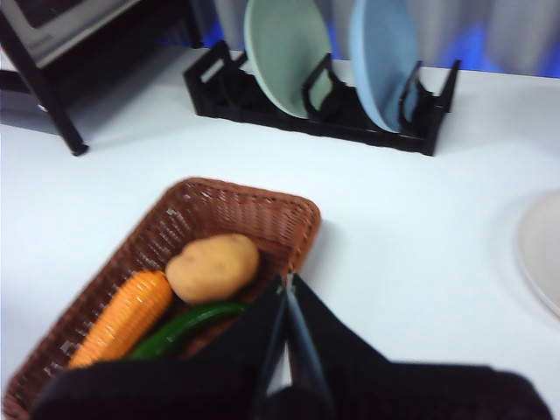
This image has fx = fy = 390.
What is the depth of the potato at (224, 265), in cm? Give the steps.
Actual size ≈ 9.2 cm
Edge pixels: (168, 281), (259, 256)
Apparent size = √((259 - 168)² + (281 - 256)²) = 94 px
Depth = focal length × actual size / apparent size = 390 × 9.2 / 94 = 38.2 cm
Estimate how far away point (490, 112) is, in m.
0.60
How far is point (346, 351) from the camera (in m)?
0.08
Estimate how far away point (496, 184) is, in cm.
50.3
